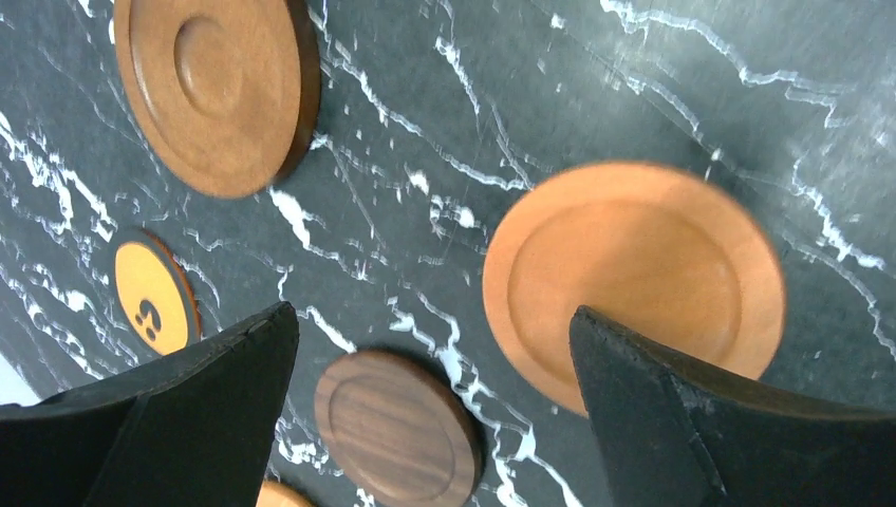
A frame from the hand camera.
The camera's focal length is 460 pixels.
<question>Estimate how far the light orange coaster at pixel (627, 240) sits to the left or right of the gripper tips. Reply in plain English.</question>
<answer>The left/right displacement of the light orange coaster at pixel (627, 240) relative to the tool tip is 5.9 centimetres to the right.</answer>
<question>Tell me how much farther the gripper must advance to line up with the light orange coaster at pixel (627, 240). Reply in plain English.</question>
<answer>The gripper's remaining advance to be level with the light orange coaster at pixel (627, 240) is 1.0 centimetres.</answer>
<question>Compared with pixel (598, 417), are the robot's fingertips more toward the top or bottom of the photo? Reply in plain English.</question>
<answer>The robot's fingertips are closer to the top edge than pixel (598, 417).</answer>
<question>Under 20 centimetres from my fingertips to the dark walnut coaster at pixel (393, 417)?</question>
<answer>yes</answer>
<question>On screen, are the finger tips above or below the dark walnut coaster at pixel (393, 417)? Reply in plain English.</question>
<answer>The finger tips appear above the dark walnut coaster at pixel (393, 417) in the photo.</answer>
